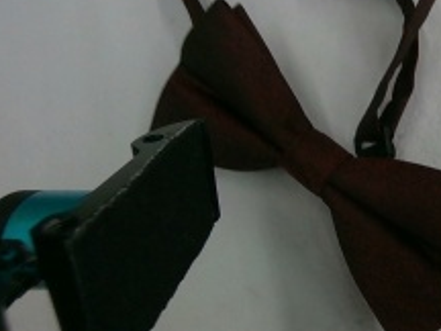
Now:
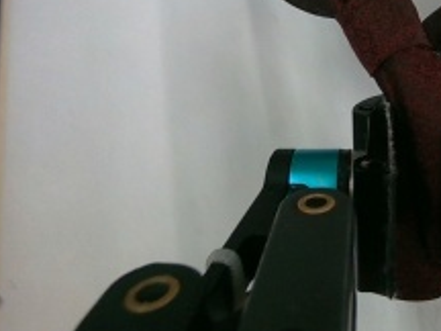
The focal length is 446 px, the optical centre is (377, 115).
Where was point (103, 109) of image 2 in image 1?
[29, 96]
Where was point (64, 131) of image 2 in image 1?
out of view
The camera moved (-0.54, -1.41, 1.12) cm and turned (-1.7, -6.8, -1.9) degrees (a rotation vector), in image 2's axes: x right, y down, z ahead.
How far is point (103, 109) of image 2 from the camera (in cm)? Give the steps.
Same point in image 1: (29, 96)
Lens distortion: small
Without the rotation = (29, 96) rotated by (1.7, 6.8, 1.9) degrees = (108, 75)
Shift in y = 75 − 109 = -34 px
Pixels from centre = 75 − 115 = -40 px
Depth = (focal length × move down − pixels from centre × move ahead) ÷ shift = (446 × (-1.41) − (-40) × 1.12) ÷ (-34) = (-628.86 − (-44.8)) ÷ (-34) = -584.06 ÷ (-34) = 17.2 cm
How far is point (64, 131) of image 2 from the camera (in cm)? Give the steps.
Same point in image 1: out of view, so can't triangulate
Depth by eye ≈ 16.7 cm
